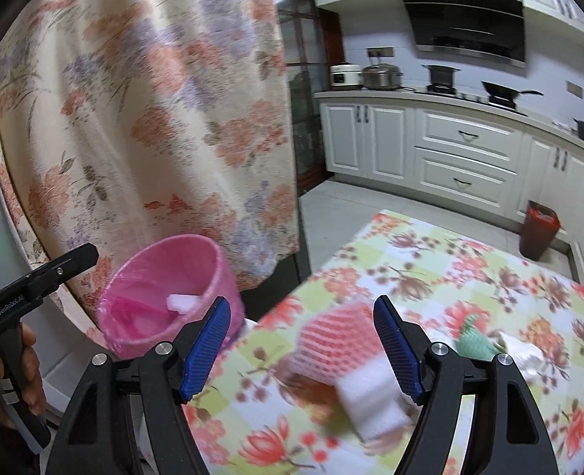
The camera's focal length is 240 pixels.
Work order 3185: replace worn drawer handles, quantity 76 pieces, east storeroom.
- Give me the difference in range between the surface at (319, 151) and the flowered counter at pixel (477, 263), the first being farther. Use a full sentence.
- The depth offset of the surface at (319, 151) relative to the flowered counter at pixel (477, 263) is 184.2 centimeters.
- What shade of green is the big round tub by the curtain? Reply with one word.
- Pink
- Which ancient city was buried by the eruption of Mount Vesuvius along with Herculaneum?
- Pompeii was buried along with Herculaneum in AD 79.
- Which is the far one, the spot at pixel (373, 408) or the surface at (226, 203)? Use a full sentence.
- Of the spot at pixel (373, 408) and the surface at (226, 203), the more distant from the viewpoint is the surface at (226, 203).
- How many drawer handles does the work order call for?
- The work order calls for 76 pieces.
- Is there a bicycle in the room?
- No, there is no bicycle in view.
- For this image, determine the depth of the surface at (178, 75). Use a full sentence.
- The camera's distance to the surface at (178, 75) comes out to 33.9 centimeters.
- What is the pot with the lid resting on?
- The kitchen counter
